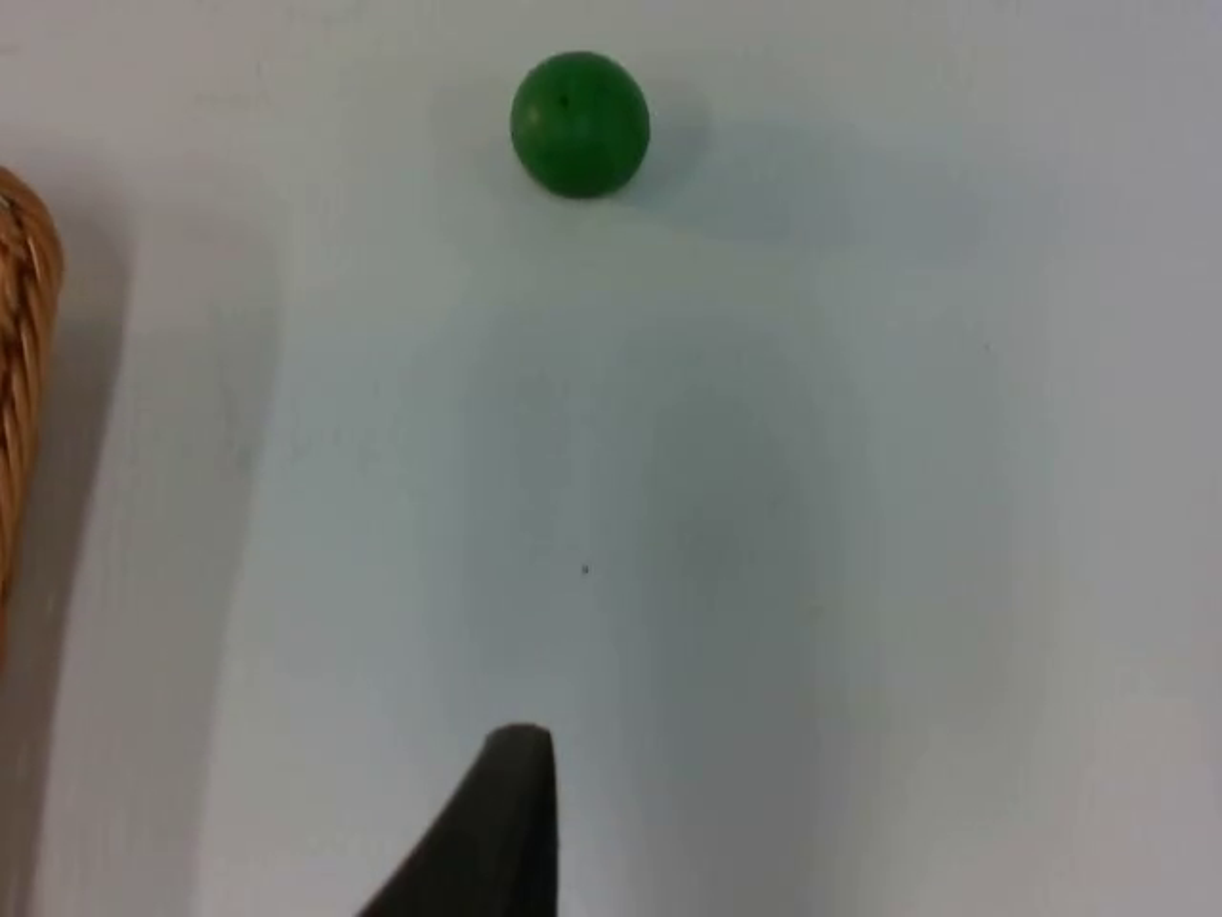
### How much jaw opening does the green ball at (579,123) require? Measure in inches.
Close to 1.7 in.

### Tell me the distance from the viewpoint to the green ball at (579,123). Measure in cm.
Depth: 35.6 cm.

